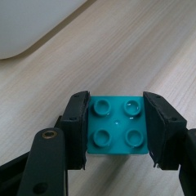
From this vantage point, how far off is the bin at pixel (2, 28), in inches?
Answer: 4.0 inches from the camera.
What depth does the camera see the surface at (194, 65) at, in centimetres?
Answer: Somewhere near 14.6 centimetres.
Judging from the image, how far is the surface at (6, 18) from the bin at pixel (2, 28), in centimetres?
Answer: Estimated: 0.7 centimetres.
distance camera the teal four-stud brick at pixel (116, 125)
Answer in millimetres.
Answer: 86 millimetres from the camera.
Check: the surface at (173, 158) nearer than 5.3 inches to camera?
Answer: Yep.
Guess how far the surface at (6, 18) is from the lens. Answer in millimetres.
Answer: Depth: 100 millimetres.
